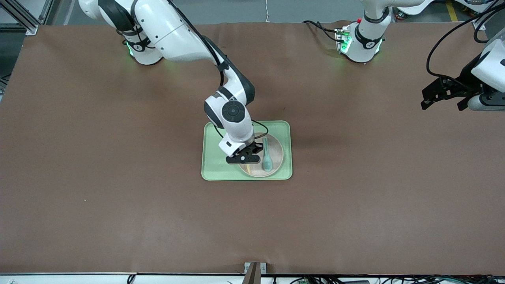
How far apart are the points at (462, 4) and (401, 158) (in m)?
2.397
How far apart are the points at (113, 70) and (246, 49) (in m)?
0.672
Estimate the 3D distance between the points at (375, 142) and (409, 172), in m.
0.182
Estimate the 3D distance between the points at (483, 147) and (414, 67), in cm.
46.5
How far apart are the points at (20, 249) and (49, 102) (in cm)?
64.9
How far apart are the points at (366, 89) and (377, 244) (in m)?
0.687
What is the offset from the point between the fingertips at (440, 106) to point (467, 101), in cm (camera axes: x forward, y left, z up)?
-2.8, -4.3, 0.9
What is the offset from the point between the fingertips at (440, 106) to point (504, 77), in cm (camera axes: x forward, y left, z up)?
-21.1, 4.6, 2.1
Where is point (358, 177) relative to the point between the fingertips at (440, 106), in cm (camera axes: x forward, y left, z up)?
43.3, 3.0, -23.5
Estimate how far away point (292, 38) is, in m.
1.339
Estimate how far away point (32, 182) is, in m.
1.094
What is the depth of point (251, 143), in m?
0.908
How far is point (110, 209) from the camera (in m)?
1.056
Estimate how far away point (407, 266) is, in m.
0.961
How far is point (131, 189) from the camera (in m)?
1.085
